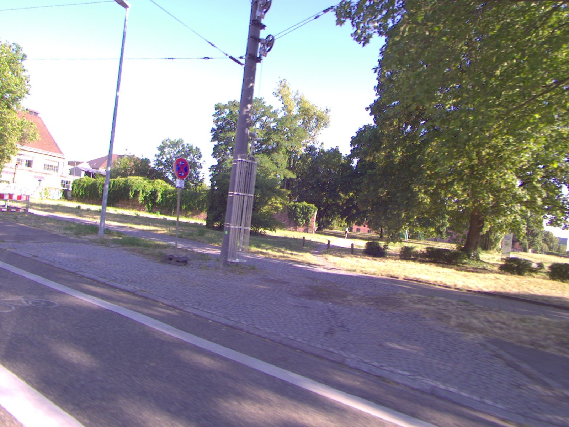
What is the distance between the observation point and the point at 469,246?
18.1m

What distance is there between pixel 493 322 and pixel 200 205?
146 ft

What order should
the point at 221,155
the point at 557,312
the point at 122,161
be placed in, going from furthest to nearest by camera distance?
the point at 122,161 > the point at 221,155 > the point at 557,312

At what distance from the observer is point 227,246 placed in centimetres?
1055

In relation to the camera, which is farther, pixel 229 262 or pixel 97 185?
pixel 97 185

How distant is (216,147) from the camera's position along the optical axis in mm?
46317

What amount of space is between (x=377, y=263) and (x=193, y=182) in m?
52.4

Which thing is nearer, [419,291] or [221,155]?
[419,291]

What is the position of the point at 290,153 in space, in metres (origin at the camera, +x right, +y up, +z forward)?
(0.81, 8.43, 51.76)

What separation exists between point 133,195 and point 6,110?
69.5 feet

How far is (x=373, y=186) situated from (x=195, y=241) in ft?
28.6

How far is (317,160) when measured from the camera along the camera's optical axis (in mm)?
52803

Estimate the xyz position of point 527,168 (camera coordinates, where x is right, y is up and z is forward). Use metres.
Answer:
(8.98, 1.61, 13.24)

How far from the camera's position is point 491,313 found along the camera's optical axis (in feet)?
23.9

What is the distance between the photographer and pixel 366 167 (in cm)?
4744

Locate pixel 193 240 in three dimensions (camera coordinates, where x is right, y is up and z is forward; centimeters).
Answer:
(-419, -120, 1602)

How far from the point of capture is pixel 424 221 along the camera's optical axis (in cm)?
4684

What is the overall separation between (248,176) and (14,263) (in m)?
6.00

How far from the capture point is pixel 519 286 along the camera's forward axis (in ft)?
37.2

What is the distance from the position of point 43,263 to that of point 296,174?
47871 mm

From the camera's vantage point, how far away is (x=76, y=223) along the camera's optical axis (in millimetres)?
16337

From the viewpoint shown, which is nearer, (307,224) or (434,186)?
(434,186)

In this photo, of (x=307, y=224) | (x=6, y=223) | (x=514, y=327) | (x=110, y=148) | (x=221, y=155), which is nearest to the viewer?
(x=514, y=327)
